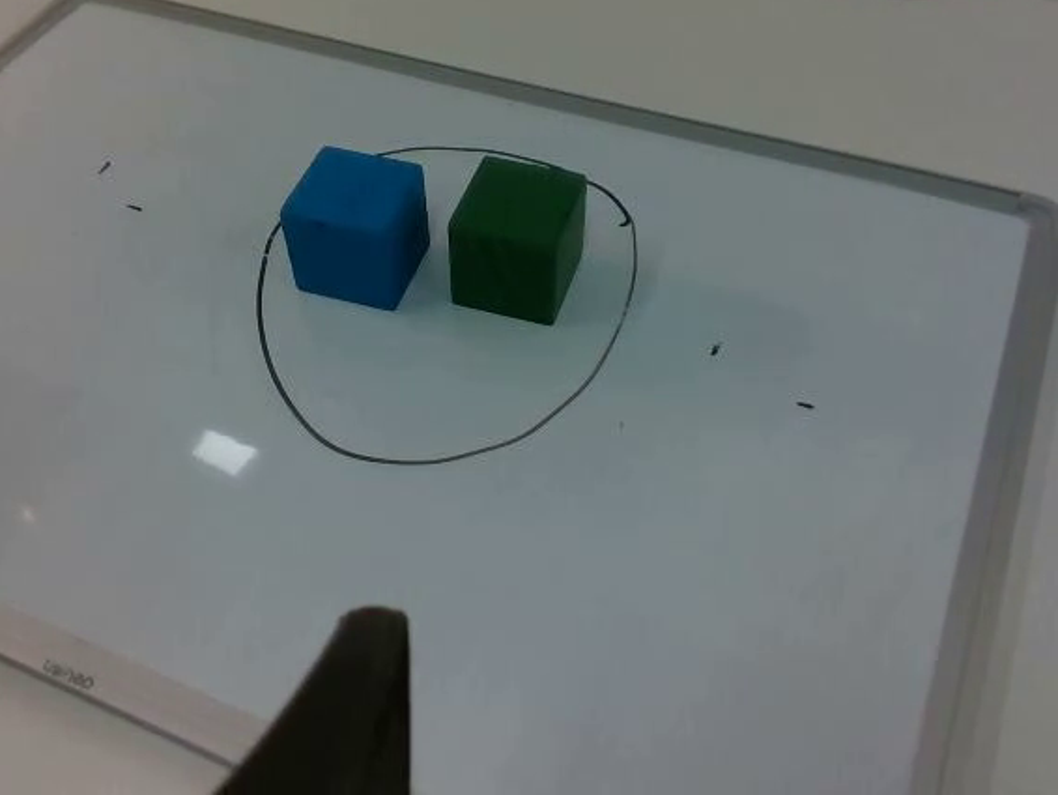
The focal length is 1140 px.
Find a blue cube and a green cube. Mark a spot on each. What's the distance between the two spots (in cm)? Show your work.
Blue cube: pixel (354, 216), depth ≈ 48.7 cm
Green cube: pixel (516, 232), depth ≈ 47.4 cm
Offset in the image plane ≈ 7.0 cm
Depth offset = 48.7 - 47.4 = 1.3 cm
Distance = √(offset in the image plane² + depth offset²) = √(7.0² + 1.3²) = 7.1 cm
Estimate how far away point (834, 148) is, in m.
0.591
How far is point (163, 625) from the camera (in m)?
0.421
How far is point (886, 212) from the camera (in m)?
0.554
